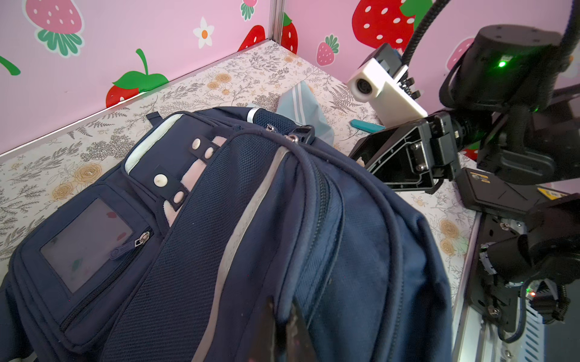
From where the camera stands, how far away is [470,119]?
227mm

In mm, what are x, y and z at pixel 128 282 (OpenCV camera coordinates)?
(-171, 96, 226)

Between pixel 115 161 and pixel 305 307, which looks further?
pixel 115 161

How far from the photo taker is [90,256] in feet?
0.789

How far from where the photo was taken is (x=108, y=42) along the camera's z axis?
0.396 m

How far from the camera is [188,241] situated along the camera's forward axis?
17.4 centimetres

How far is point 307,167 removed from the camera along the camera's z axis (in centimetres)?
11.9

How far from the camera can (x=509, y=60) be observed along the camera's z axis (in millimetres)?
183

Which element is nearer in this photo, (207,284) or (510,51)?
(207,284)

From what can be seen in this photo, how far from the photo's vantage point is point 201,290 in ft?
0.512

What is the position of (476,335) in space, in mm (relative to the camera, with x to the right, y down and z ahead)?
(300, 207, 310)

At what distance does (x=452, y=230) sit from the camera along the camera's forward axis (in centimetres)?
39.9

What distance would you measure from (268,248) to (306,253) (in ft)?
0.113

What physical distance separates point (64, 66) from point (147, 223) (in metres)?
0.352

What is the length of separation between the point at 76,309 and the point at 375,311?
293 mm

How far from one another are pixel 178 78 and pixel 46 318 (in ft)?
1.661

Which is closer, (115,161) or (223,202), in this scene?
(223,202)

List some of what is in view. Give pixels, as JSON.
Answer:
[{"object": "student bag", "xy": [282, 219]}]
